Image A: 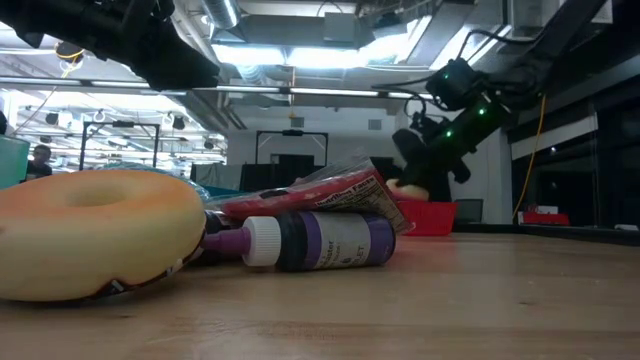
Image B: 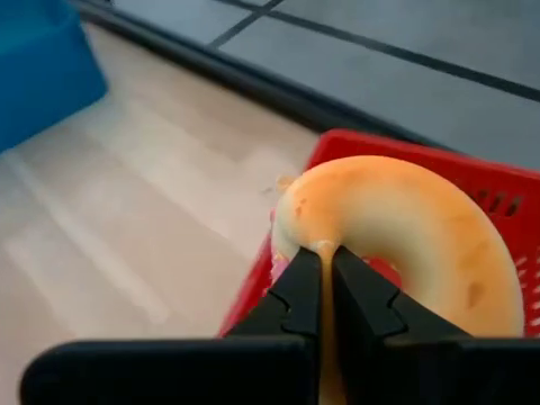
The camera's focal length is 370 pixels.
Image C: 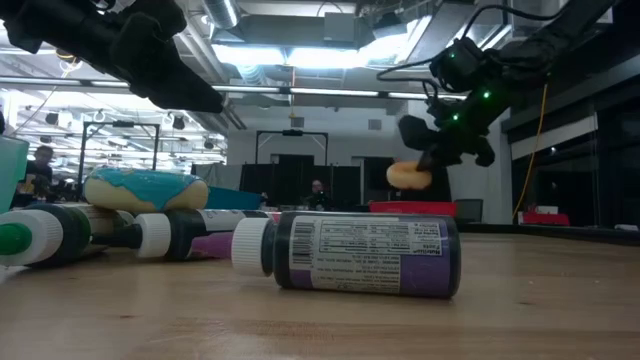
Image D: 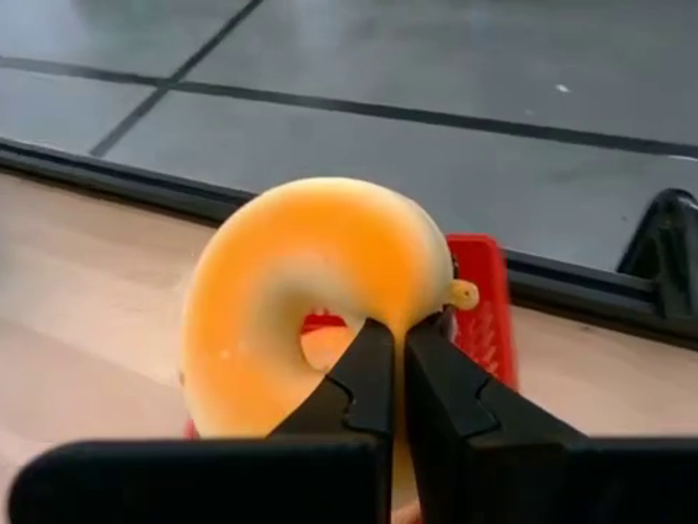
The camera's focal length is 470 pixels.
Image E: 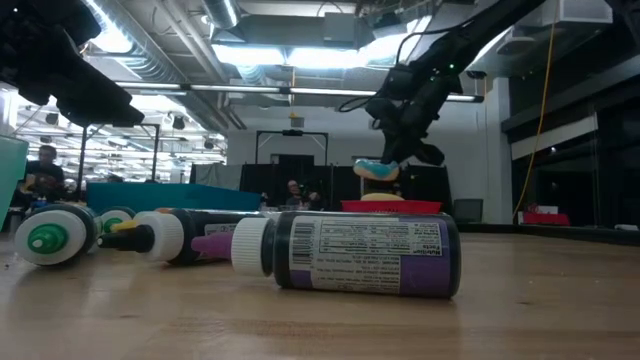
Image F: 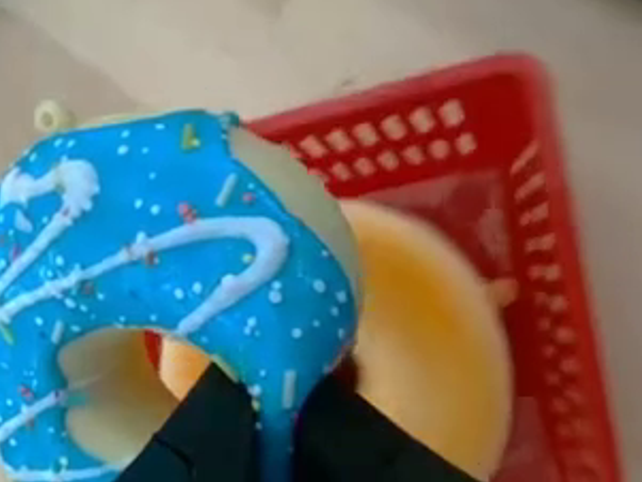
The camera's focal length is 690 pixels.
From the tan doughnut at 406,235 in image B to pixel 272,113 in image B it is 19.0 centimeters.
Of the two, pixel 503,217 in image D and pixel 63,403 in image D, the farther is pixel 503,217 in image D.
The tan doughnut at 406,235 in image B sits 11.1 centimeters from the camera.
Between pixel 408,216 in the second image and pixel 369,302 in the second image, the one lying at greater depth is pixel 408,216 in the second image.
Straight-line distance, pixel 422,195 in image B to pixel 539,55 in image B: 171.7 centimeters.
